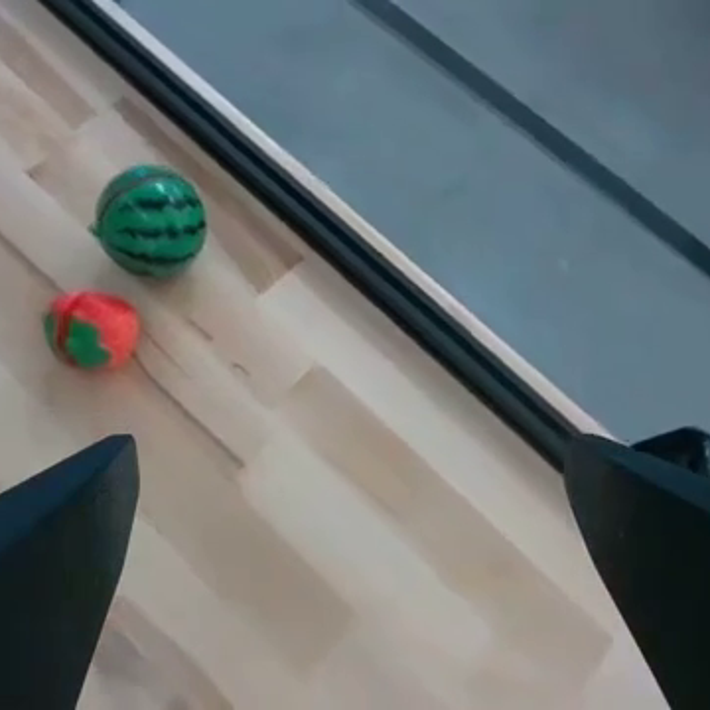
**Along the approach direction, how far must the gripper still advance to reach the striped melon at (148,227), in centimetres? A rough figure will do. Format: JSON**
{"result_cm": 25}

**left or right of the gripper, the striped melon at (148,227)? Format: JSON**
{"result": "left"}

